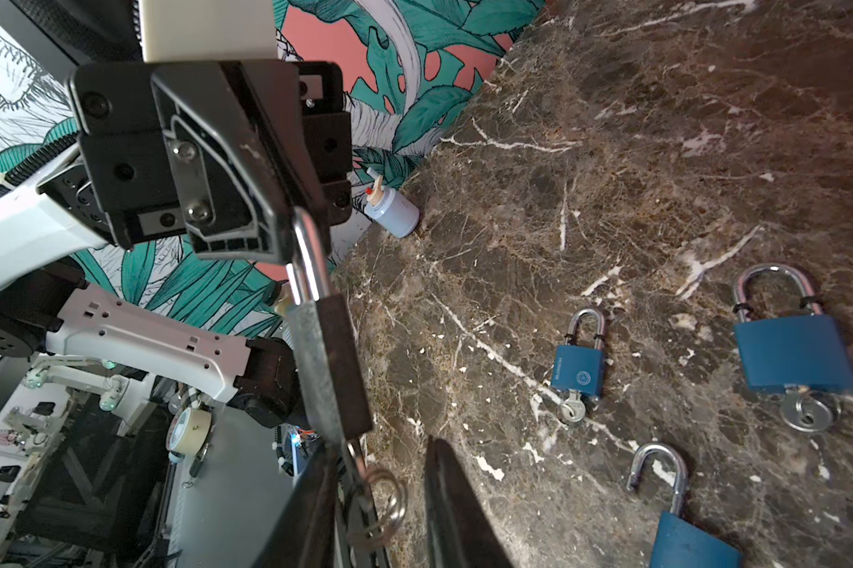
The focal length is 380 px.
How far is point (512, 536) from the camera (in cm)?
29.7
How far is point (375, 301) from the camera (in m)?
0.593
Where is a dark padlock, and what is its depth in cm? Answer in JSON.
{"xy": [794, 359], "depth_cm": 21.9}
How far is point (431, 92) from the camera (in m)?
0.714
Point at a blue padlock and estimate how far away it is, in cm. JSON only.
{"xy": [578, 361], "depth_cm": 31.0}
